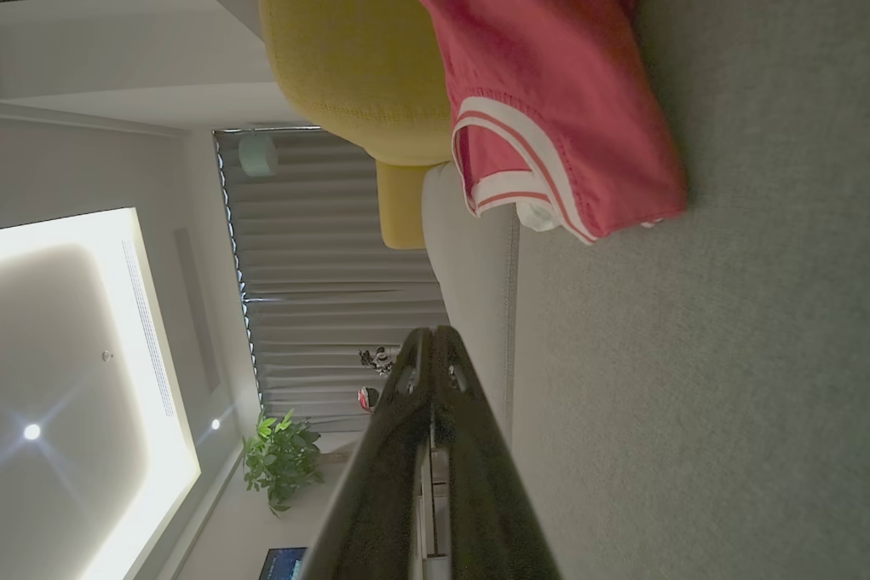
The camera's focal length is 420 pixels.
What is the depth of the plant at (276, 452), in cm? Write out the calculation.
Real size ≈ 63.6 cm
Edges: (256, 427), (303, 486)
Size in pixels = √((303 − 256)² + (486 − 427)²) = 75 px
Depth = focal length × real size ÷ size in pixels = 420 × 63.6 ÷ 75 = 356.2 cm
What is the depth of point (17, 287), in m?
2.00
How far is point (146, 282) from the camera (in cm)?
288.8
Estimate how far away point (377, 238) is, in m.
3.94
